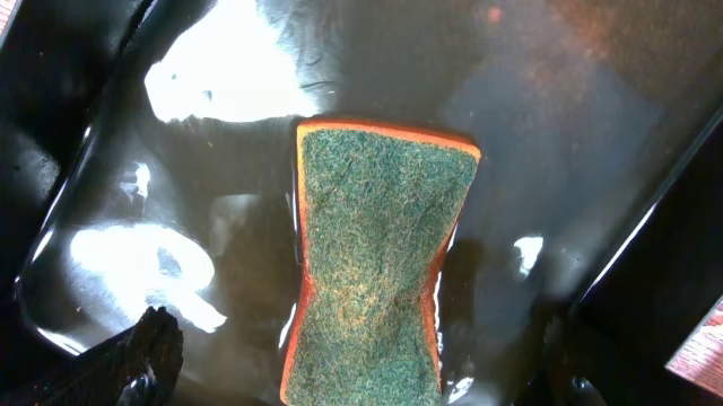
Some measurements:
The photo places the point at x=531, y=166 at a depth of 0.13 m.
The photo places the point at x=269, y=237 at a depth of 0.13 m.
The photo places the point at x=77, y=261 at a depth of 0.13 m.
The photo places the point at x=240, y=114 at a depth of 0.12 m.
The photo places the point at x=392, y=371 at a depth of 0.13 m.
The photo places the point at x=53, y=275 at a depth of 0.14 m.
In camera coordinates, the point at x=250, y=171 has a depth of 0.13 m.
